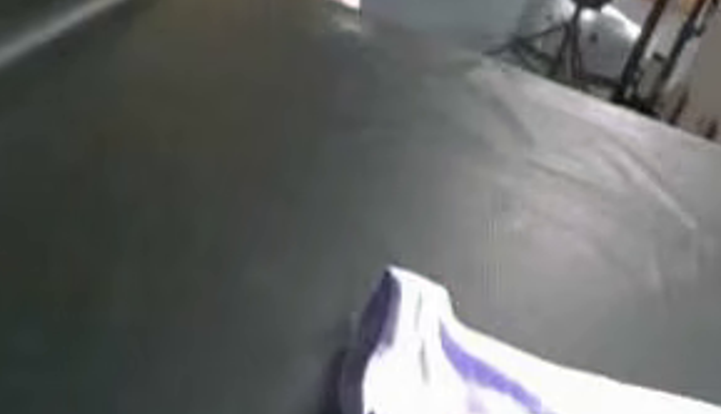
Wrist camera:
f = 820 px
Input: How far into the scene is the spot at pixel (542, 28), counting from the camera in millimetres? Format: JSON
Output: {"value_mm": 3717}
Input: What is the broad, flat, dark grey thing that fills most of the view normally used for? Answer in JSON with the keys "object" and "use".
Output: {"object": "dark grey flat surface, likely a tabletop", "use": "holding items while they are worked on"}
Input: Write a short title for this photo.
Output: Fabric on a dark surface
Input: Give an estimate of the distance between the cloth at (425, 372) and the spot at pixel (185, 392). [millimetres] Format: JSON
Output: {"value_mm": 79}
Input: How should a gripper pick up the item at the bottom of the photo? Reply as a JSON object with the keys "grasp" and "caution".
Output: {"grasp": "pinch the raised fold and lift slowly", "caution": "it looks soft and may sag or shift as it is lifted"}
